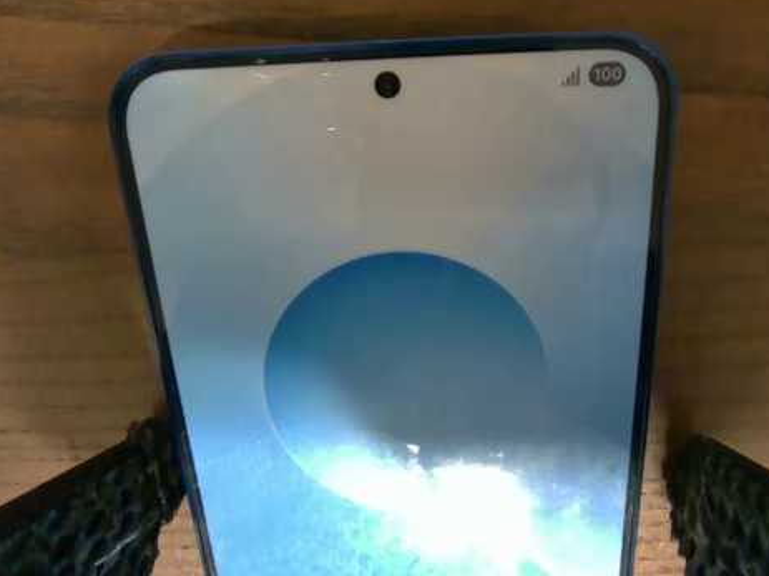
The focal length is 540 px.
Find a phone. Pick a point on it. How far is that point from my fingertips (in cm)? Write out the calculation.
Where the fingertips would meet: pixel (418, 468), depth ~ 9.5 cm
Phone: pixel (396, 195), depth ~ 7.3 cm
Ahead = object depth - fingertip depth = 7.3 - 9.5 = -2.2 cm
Right of the fingertips ~ -0.3 cm
Down from the fingertips ~ -4.5 cm
Straight-line distance = sqrt(ahead**2 + right**2 + down**2) = sqrt((-2.2)**2 + (-0.3)**2 + (-4.5)**2) = 5.0 cm
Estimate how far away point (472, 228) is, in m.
0.07
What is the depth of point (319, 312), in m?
0.08
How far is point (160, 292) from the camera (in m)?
0.08
